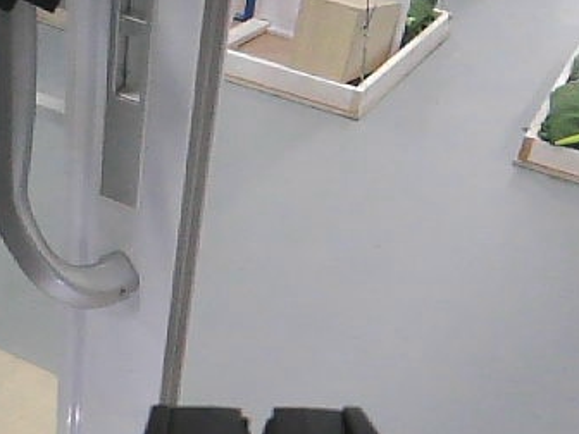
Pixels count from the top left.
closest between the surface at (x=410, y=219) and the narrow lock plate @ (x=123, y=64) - The narrow lock plate @ (x=123, y=64).
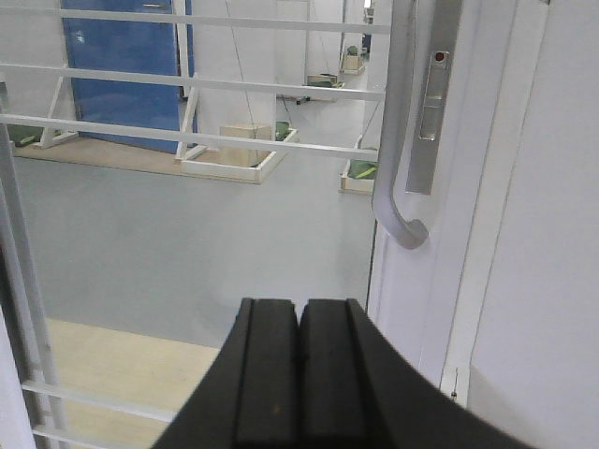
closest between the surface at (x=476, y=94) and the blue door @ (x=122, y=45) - The surface at (x=476, y=94).
